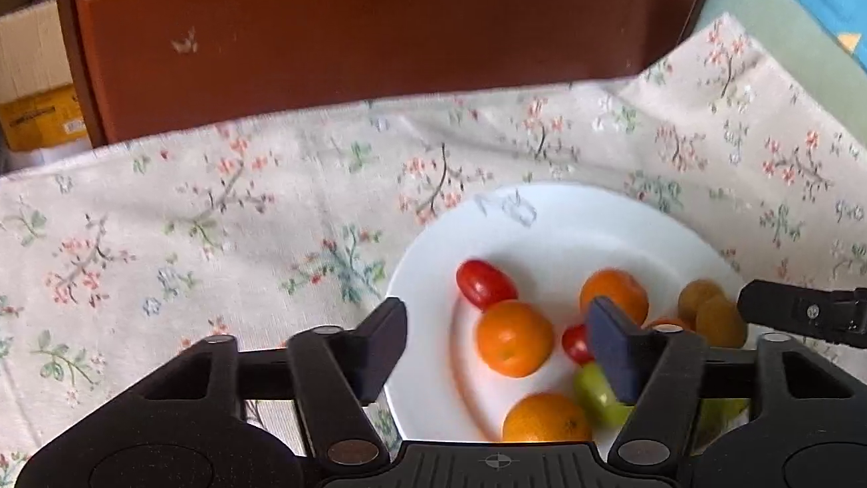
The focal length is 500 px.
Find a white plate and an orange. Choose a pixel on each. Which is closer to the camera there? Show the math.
White plate: pixel (548, 237), depth ~ 26.3 cm
Orange: pixel (515, 336), depth ~ 19.4 cm
Comparison: 19.4 < 26.3
Answer: orange
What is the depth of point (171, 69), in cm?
21.9
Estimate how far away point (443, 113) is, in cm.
32.2
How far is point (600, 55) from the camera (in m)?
0.37
